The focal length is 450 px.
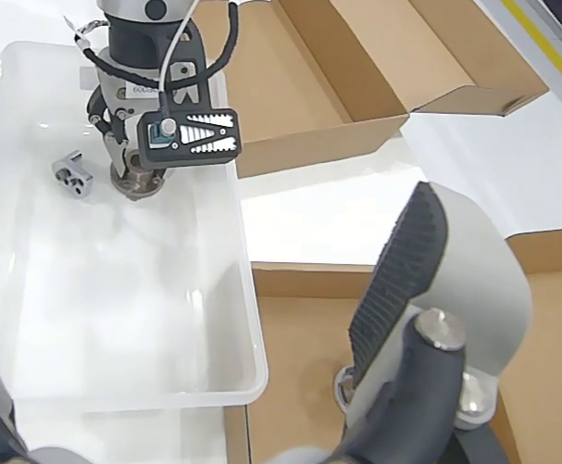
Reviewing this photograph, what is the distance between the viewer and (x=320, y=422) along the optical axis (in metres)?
0.388

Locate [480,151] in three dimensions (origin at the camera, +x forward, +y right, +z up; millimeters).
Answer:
(1631, 678, 271)

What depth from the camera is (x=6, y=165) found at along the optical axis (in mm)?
369

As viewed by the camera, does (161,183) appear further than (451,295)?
Yes

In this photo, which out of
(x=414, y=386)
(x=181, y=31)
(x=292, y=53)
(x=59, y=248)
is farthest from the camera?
(x=292, y=53)

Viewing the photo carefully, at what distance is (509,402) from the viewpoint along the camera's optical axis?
38.2cm

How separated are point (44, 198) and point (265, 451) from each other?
0.907ft

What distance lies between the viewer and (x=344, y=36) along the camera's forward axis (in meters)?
0.535

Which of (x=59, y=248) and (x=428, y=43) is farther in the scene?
(x=428, y=43)

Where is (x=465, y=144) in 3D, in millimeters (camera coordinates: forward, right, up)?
(1621, 624, 293)

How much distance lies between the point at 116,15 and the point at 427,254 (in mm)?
281

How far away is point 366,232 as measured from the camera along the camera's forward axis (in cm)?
48.8

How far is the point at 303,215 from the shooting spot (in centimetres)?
47.0

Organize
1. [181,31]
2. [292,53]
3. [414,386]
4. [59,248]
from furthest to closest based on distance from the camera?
[292,53] > [59,248] > [181,31] > [414,386]

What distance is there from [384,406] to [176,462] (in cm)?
31.5

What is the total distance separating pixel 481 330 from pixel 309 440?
32.6 cm

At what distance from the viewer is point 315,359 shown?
1.334 feet

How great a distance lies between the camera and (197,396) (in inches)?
11.13

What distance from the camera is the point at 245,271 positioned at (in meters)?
0.330

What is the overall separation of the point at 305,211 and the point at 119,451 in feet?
0.877

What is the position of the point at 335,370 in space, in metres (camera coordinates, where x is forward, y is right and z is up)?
(0.411, 0.042, -0.119)

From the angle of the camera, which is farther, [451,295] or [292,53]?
[292,53]

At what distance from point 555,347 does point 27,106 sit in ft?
1.670
